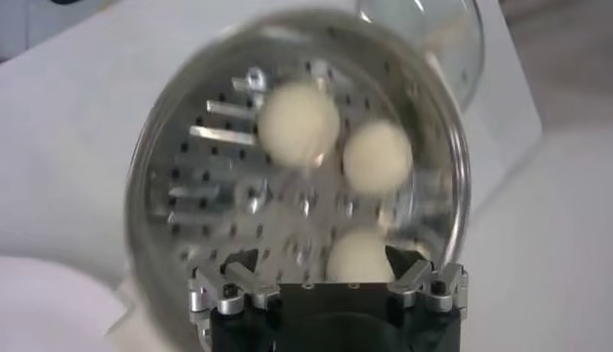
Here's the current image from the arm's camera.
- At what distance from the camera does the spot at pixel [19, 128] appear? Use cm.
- 33.2 cm
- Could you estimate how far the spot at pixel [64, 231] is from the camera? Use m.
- 0.356 m
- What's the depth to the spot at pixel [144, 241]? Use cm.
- 24.3 cm
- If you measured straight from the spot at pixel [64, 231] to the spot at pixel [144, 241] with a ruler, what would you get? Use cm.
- 18.9 cm
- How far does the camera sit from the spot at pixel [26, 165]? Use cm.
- 33.7 cm
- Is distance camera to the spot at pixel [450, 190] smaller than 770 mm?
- Yep
